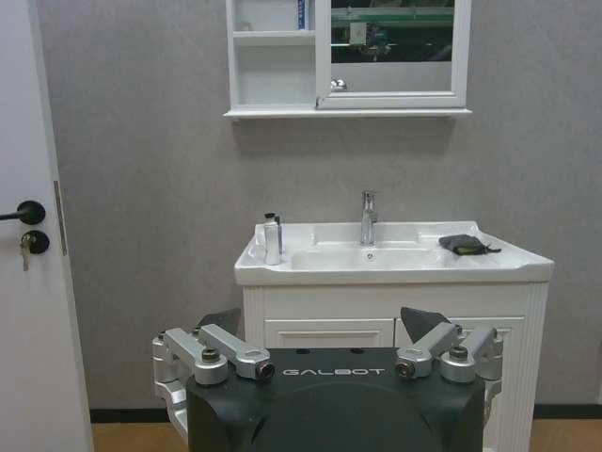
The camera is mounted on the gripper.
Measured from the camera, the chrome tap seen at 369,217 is 1.3m away.
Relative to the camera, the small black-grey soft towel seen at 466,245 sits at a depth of 1.1m.
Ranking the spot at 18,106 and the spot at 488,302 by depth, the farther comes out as the spot at 488,302.
